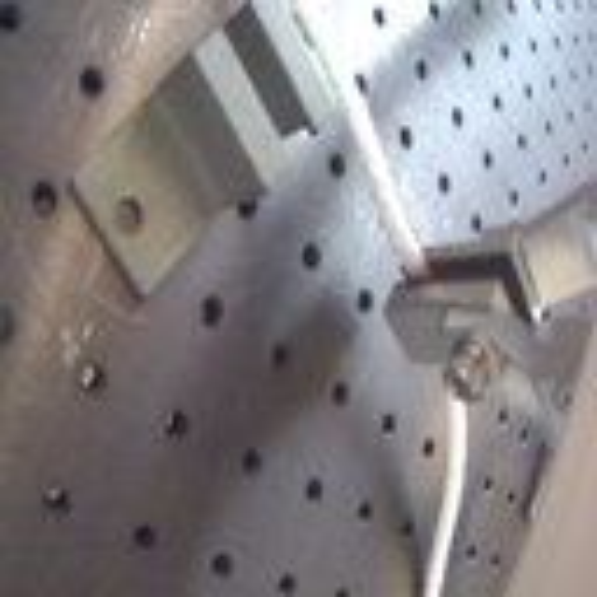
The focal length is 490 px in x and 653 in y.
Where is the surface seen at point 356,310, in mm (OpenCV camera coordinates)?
(17, 2, 158)

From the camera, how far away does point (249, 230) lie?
0.441 ft

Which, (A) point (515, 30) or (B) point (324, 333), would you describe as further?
(A) point (515, 30)

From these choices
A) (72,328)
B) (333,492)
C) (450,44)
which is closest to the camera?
(72,328)

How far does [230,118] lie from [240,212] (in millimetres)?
41

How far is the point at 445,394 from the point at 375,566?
0.057 m

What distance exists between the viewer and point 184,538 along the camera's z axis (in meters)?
0.123

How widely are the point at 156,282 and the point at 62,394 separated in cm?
3.0

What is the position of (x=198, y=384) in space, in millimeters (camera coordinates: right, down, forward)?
(-27, 16, 126)

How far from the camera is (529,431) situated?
23.1 cm

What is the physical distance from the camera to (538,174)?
0.765 ft

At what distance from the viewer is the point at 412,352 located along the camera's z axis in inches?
5.25

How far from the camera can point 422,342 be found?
0.128 meters

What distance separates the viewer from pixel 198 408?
0.413ft

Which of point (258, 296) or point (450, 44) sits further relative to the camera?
point (450, 44)

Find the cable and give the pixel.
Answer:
[380,165]

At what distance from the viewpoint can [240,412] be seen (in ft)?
0.438

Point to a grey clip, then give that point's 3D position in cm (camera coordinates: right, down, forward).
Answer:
[202,156], at (-2.4, -2.7, 11.5)
